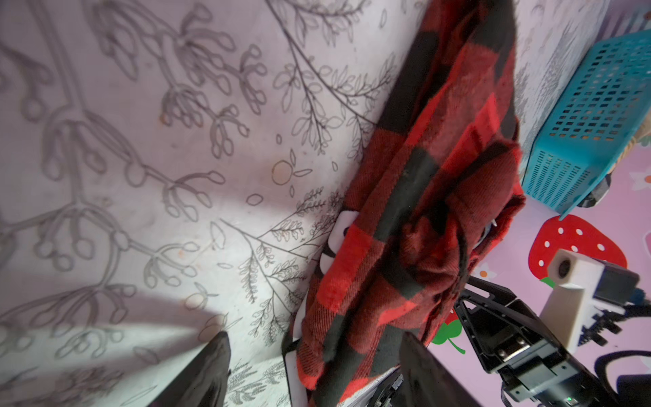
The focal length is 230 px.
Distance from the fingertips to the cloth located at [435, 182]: 86 mm.
